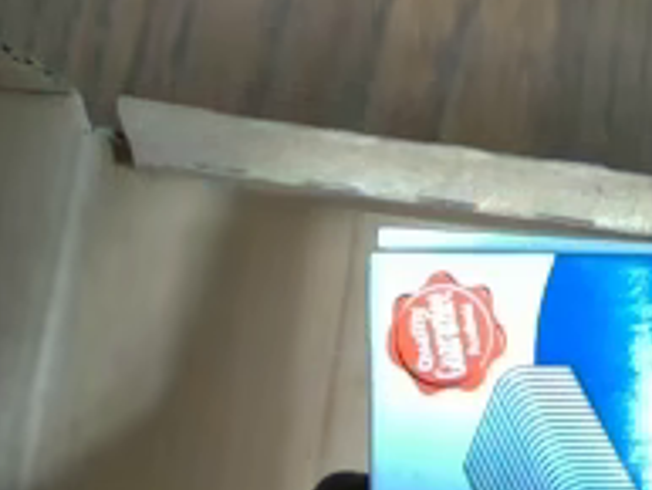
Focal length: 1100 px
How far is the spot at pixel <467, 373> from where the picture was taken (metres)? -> About 0.081 metres.
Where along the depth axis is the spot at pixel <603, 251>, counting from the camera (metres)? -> About 0.078 metres.
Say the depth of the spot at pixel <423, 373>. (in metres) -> About 0.081 metres.
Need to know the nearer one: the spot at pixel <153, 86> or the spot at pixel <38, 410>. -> The spot at pixel <38, 410>.
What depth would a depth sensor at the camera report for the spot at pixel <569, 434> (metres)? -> About 0.080 metres.
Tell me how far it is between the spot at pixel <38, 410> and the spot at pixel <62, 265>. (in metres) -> About 0.016 metres.
